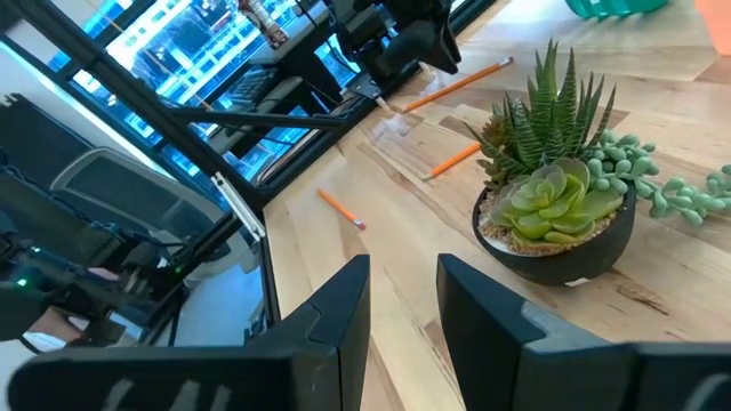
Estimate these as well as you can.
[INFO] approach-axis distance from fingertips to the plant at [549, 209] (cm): 10.6
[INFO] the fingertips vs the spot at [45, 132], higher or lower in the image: lower
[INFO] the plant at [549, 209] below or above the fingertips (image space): above
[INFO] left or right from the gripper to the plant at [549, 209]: right
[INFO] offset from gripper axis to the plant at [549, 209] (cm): 9.3 to the right, 2.2 down
